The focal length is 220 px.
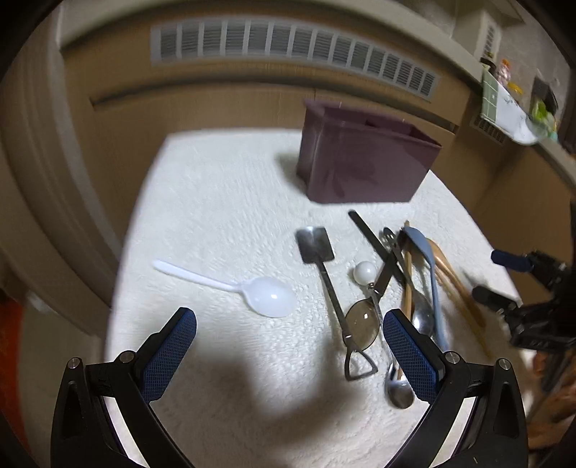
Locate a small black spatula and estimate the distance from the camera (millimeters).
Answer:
[316,246], 215 millimeters

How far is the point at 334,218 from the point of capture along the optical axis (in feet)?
0.822

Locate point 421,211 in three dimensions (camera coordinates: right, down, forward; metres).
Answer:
(0.206, -0.049, 0.297)

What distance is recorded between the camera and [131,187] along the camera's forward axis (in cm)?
40.2

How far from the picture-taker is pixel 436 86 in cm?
33.2

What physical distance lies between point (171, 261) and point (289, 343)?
0.125 metres

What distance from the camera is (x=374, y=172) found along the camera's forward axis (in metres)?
0.239

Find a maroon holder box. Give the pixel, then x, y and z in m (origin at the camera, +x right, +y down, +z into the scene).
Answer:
[363, 169], at (0.084, -0.084, 0.230)

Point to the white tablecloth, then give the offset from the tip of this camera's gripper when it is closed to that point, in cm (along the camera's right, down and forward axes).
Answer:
[216,201], offset (-8.1, -8.2, 10.9)

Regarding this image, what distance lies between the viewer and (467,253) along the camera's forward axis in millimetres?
257

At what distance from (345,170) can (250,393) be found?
227mm

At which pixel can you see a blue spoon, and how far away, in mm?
[419, 239], 221 mm

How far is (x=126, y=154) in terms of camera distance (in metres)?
0.339

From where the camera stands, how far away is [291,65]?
0.293 metres

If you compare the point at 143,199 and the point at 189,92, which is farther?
the point at 189,92

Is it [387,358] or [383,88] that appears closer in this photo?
[387,358]

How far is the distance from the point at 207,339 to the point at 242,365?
32 millimetres

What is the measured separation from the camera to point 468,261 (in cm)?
24.6

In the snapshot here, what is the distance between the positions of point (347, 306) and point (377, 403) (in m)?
0.090

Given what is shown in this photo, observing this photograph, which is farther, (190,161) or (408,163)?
(190,161)

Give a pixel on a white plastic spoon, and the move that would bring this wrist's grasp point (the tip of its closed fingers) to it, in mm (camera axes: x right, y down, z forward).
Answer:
[268,296], offset (-17, 9, 45)

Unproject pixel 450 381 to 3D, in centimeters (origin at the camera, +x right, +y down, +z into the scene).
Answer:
(5.5, 4.6, 4.8)
